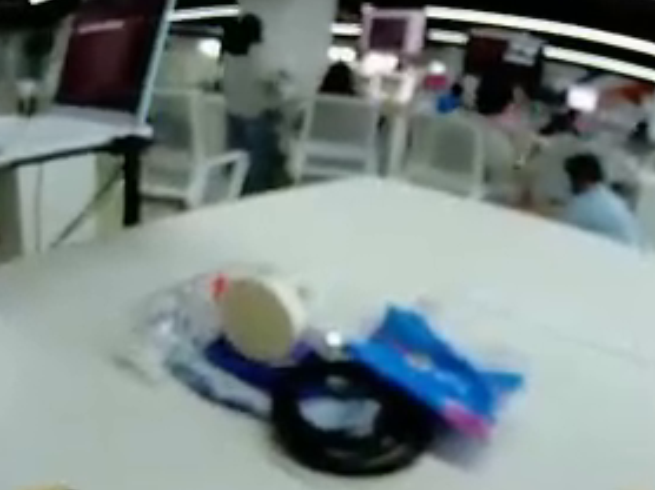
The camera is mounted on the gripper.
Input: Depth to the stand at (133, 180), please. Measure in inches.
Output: 34.2 in
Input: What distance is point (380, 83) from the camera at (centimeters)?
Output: 369.5 cm
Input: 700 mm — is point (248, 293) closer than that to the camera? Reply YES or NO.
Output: YES
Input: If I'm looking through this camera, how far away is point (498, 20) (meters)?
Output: 5.272 m
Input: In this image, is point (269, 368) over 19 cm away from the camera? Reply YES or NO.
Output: YES
